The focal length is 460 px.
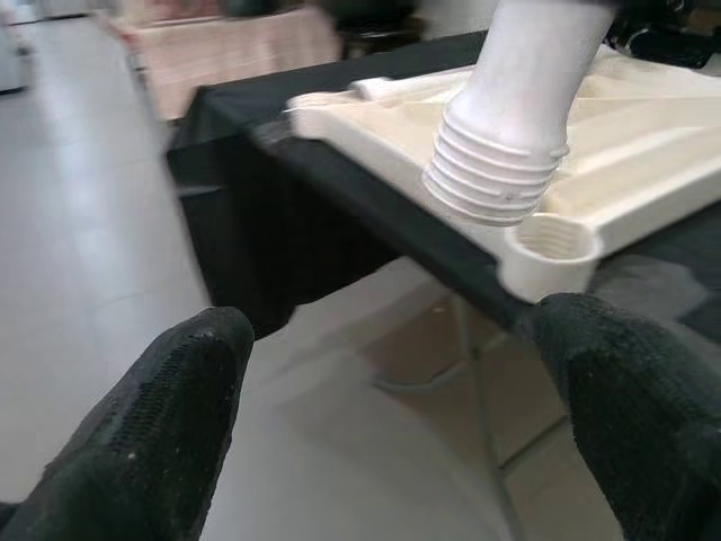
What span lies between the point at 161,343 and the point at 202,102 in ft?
2.578

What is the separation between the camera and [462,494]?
0.909 metres

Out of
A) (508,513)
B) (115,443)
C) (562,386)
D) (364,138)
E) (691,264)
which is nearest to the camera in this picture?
(115,443)

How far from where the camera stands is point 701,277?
33.4 centimetres

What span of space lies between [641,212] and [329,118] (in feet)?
1.181

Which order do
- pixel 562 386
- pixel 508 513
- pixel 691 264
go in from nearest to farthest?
1. pixel 562 386
2. pixel 691 264
3. pixel 508 513

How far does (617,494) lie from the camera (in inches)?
2.79

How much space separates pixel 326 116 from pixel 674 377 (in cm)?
55.0

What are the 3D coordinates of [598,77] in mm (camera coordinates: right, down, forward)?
(306, -253, 611)

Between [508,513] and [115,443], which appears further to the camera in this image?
[508,513]

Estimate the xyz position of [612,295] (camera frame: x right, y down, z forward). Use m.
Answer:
(0.172, 0.019, 0.325)

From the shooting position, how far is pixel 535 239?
1.086 ft

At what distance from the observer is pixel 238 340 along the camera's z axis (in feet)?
0.301

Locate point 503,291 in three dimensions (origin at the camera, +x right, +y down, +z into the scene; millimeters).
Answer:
(103, 18, 353)

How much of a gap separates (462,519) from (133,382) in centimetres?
95.6

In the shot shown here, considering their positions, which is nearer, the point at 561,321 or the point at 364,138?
the point at 561,321

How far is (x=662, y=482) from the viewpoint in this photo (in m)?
0.063

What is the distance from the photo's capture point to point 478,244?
0.387 metres

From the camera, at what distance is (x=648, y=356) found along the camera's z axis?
6.9 centimetres

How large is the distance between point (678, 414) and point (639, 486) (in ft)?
0.044

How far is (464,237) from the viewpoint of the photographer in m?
0.403

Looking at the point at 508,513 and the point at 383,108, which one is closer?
the point at 383,108

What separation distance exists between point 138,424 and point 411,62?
882mm
